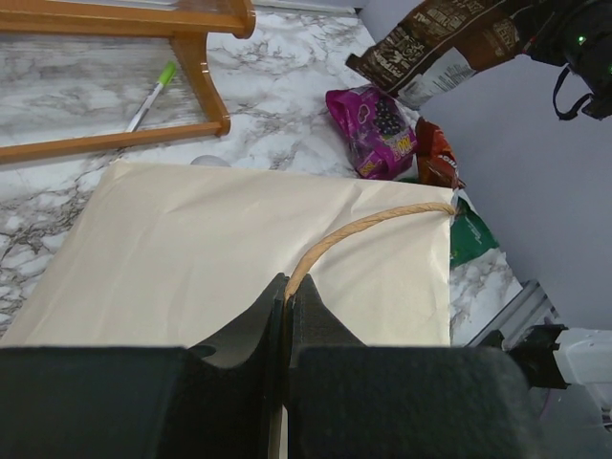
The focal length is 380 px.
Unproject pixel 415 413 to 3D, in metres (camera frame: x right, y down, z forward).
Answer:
(0.008, 0.014, 0.030)

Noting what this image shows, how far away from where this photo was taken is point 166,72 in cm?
50.4

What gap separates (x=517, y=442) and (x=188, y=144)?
0.526m

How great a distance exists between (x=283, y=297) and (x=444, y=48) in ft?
1.714

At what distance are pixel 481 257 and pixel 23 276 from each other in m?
0.727

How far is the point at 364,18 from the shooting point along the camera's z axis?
2.978 feet

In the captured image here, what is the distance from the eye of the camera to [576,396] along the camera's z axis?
71.7 cm

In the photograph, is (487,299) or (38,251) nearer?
(38,251)

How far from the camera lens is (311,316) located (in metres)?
0.096

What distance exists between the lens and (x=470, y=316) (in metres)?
0.658

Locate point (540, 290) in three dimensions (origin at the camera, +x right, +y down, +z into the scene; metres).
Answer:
(0.494, 0.119, 0.793)

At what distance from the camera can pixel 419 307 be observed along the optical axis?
162 millimetres

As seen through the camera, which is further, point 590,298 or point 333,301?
point 590,298

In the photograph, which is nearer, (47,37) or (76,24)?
(76,24)

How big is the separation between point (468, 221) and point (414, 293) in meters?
0.625

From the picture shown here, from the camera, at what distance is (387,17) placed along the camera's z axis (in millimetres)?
863

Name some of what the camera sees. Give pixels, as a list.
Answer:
- string handle (362, 225)

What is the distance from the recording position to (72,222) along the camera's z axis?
397 mm
